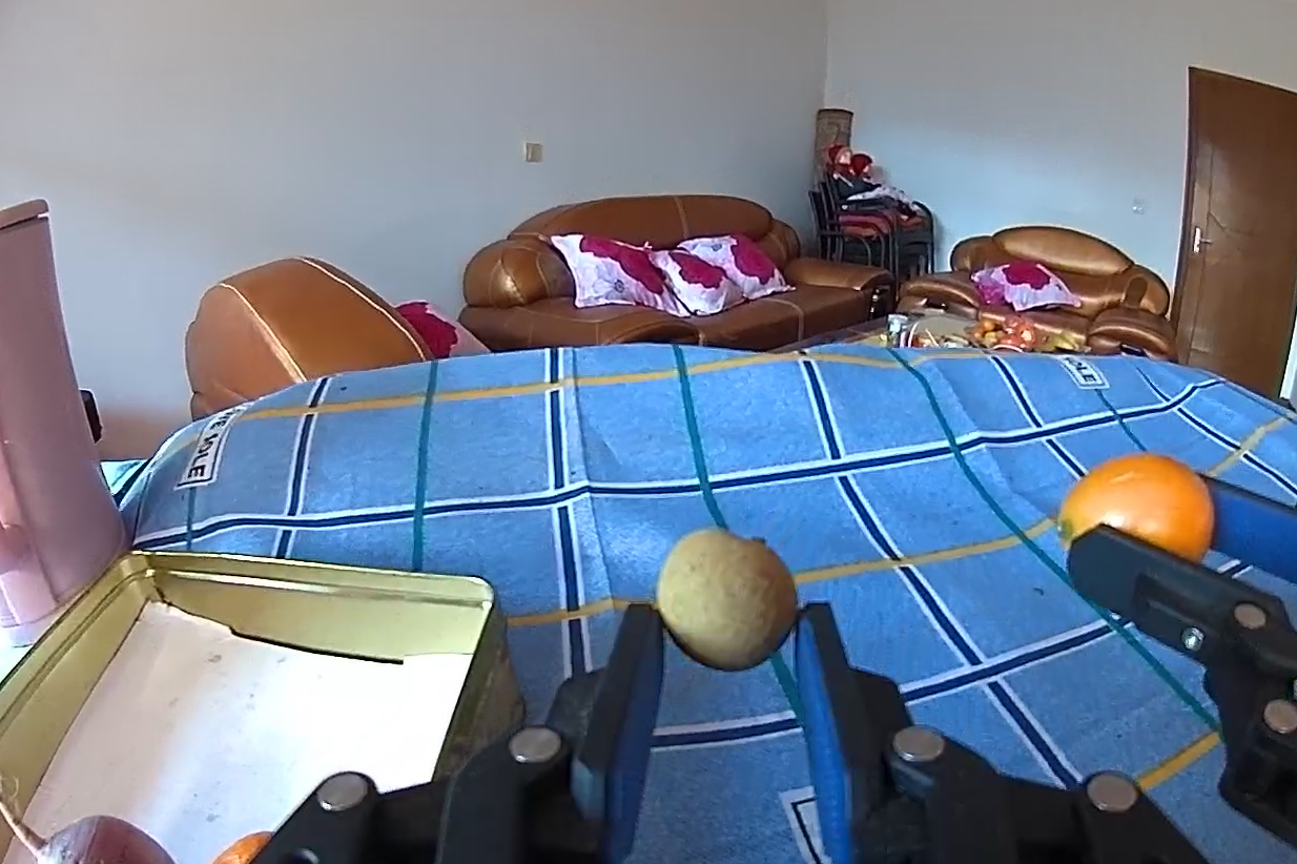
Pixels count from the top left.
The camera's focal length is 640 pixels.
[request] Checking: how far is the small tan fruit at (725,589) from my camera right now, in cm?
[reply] 11.2 cm.
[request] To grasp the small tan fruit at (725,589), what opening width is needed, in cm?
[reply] 2.6 cm.
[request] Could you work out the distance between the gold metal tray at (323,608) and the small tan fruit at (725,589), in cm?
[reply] 18.6 cm.
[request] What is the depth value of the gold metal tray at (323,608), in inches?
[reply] 8.2 in.
